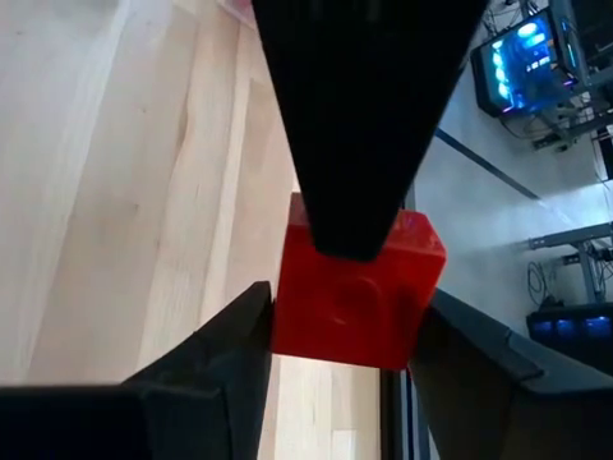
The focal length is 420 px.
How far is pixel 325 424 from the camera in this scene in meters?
0.286

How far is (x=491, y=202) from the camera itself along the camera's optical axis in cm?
275.9

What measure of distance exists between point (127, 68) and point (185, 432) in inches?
10.23

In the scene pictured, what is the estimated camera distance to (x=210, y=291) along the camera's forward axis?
9.92 inches

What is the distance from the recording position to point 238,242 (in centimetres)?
27.5

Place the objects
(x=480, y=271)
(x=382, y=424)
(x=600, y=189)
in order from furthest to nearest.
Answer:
(x=600, y=189) > (x=480, y=271) > (x=382, y=424)

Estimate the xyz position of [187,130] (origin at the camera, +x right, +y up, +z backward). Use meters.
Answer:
(-0.079, 0.065, -0.270)

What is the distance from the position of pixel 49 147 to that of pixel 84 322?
0.093 meters

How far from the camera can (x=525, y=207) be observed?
3.113 m

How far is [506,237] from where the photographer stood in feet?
9.131

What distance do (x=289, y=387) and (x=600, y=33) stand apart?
3536mm

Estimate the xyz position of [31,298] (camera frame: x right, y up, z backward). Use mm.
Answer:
(-130, -32, -188)

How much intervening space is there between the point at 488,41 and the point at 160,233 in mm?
3527

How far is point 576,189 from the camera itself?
402.3 cm

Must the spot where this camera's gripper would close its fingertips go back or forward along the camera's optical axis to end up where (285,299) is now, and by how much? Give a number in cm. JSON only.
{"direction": "back", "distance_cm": 2.0}

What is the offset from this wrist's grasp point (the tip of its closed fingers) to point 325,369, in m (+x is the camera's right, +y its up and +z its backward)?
(0.008, -0.082, -0.188)

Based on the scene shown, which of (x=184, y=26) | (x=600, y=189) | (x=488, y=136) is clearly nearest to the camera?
(x=184, y=26)

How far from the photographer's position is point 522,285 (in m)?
2.754

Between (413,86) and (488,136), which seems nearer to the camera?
(413,86)

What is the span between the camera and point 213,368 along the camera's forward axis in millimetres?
62

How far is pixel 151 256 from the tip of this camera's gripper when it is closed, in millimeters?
155

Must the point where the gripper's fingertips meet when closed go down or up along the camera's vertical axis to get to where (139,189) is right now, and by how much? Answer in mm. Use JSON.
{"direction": "up", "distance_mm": 42}

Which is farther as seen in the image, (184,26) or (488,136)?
(488,136)

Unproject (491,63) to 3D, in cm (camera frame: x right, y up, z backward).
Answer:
(132.5, 120.1, -304.2)

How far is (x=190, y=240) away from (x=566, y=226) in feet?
13.130

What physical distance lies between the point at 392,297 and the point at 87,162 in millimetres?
199
